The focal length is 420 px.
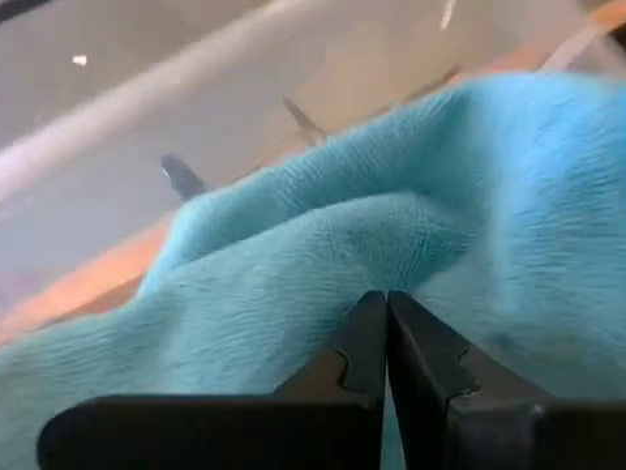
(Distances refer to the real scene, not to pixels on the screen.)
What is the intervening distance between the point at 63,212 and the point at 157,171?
0.06 meters

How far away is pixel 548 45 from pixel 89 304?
0.32 metres

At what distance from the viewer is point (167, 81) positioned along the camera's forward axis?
0.29 metres

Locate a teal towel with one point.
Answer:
(518, 196)

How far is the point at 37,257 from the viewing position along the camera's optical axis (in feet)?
0.88

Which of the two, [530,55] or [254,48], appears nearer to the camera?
[530,55]

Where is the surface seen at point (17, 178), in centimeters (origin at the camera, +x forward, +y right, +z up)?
(28.6, -18.8, 3.6)

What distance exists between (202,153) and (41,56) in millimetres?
1330

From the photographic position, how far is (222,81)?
0.28m

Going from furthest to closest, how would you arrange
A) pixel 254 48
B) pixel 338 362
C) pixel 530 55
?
pixel 254 48
pixel 530 55
pixel 338 362

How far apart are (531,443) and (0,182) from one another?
1.102 ft

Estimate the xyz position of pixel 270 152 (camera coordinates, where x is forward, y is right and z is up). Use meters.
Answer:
(0.266, -0.026, 0.051)

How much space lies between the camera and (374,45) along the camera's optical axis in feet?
0.90

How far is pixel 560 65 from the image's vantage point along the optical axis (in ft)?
0.81

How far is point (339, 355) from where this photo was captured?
2.71 inches

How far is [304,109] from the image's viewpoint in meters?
0.27

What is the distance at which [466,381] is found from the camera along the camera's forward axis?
2.36 inches

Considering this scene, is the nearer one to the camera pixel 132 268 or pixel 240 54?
pixel 132 268
